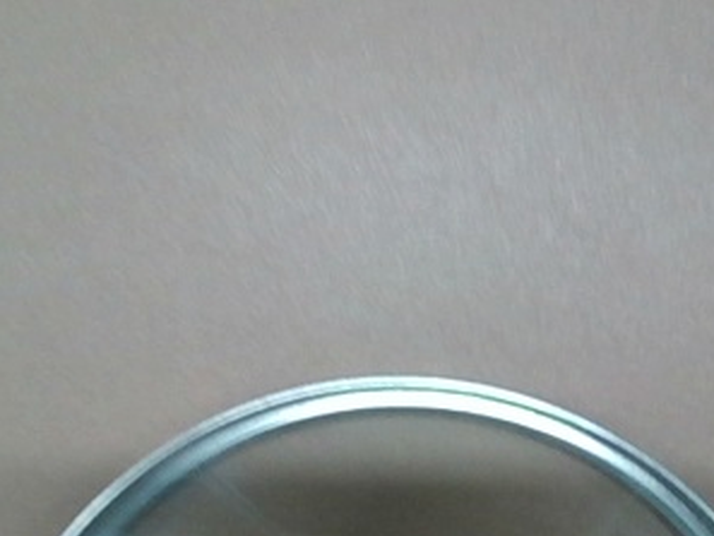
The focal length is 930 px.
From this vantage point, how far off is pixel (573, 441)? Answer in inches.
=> 7.3in
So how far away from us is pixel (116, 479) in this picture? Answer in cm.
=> 19.4cm
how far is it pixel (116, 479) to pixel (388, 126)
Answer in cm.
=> 9.2cm
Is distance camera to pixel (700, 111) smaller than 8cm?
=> No
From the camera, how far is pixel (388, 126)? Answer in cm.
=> 19.6cm
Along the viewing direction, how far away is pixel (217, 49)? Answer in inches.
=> 7.9in
